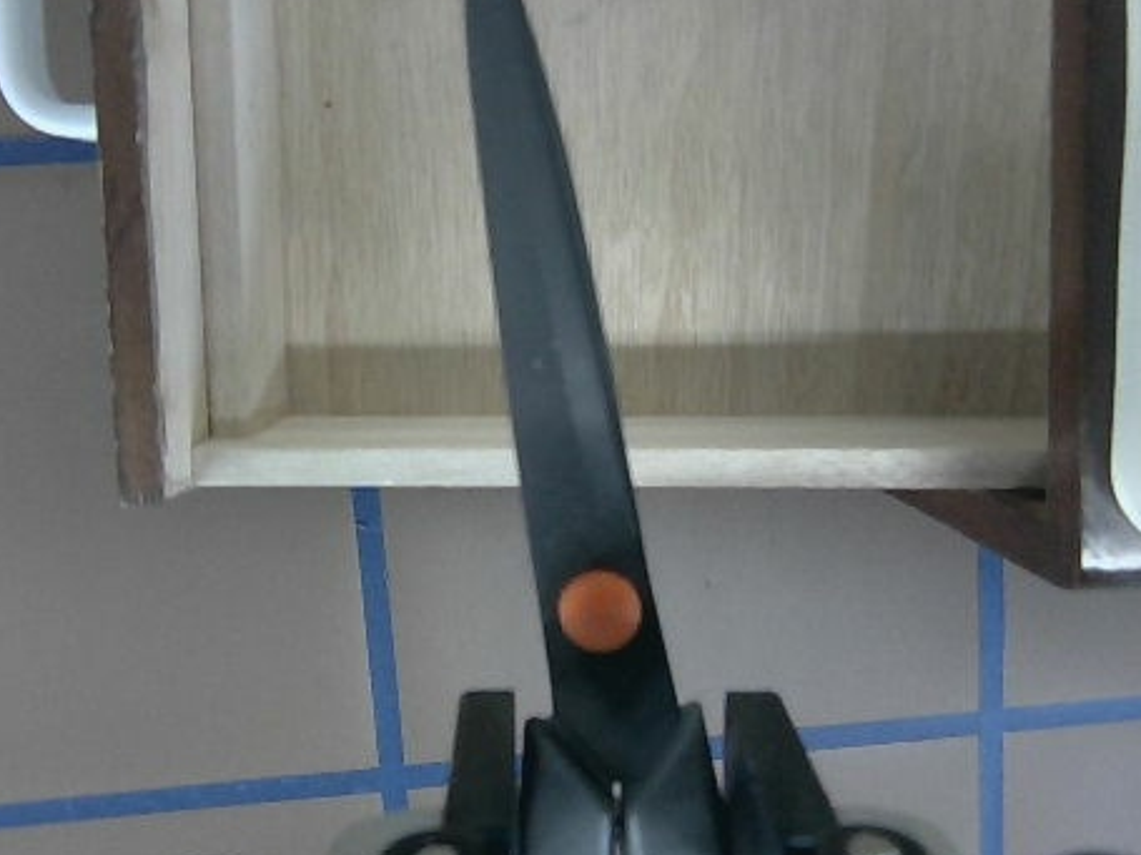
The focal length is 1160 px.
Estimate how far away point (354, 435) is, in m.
0.276
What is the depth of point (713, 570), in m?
0.439
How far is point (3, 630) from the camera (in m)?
0.421
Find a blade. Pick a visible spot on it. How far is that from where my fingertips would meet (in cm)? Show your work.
Where the fingertips would meet: pixel (618, 848), depth ≈ 16.0 cm
Blade: pixel (613, 698), depth ≈ 13.7 cm
Ahead = object depth - fingertip depth = 13.7 - 16.0 = -2.3 cm
Right of the fingertips ≈ -0.2 cm
Down from the fingertips ≈ -2.6 cm
Straight-line distance = sqrt(ahead^2 + right^2 + down^2) = sqrt((-2.3)^2 + (-0.2)^2 + (-2.6)^2) = 3.5 cm
